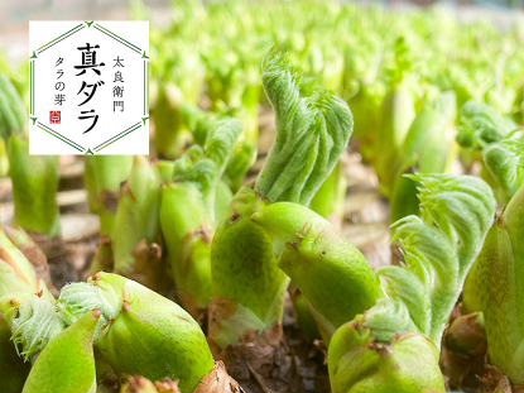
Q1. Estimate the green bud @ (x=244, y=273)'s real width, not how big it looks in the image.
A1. 0.7 inches.

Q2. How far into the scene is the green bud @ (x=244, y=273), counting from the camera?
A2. 8.7 inches.

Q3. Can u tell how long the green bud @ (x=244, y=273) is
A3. 1.5 inches.

